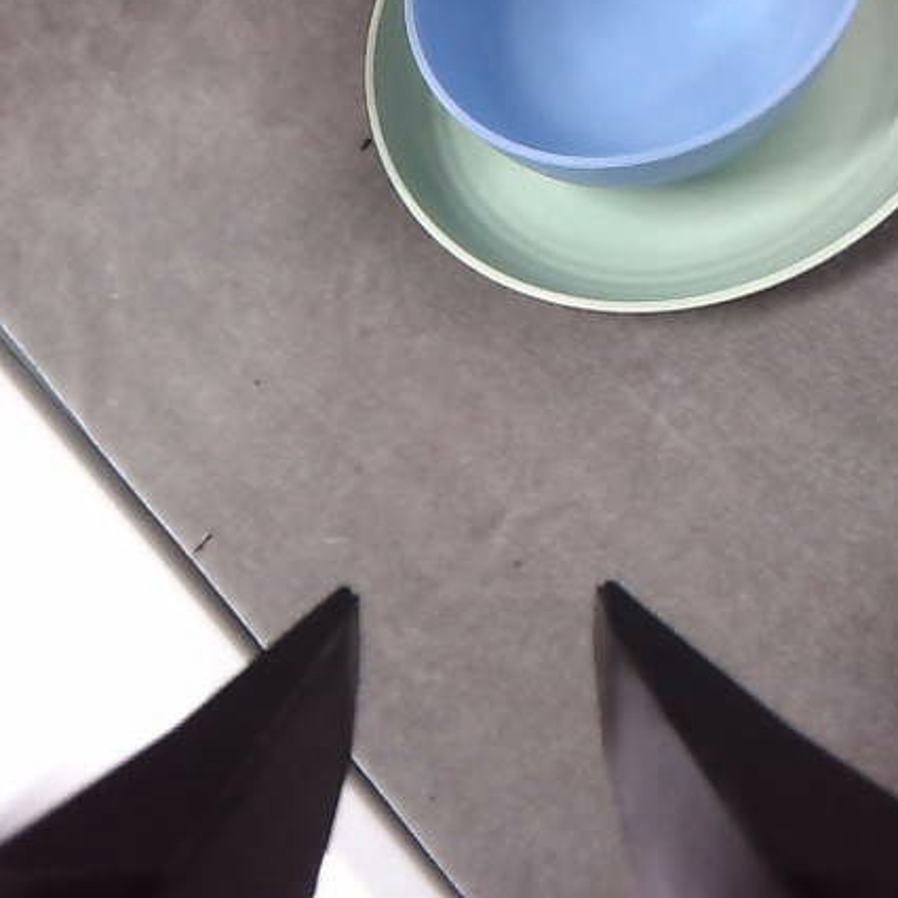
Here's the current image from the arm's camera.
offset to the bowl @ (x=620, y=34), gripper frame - right: 5 cm, up: 7 cm, forward: 25 cm
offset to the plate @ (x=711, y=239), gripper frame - right: 8 cm, up: 1 cm, forward: 20 cm
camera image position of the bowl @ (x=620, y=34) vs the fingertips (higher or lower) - higher
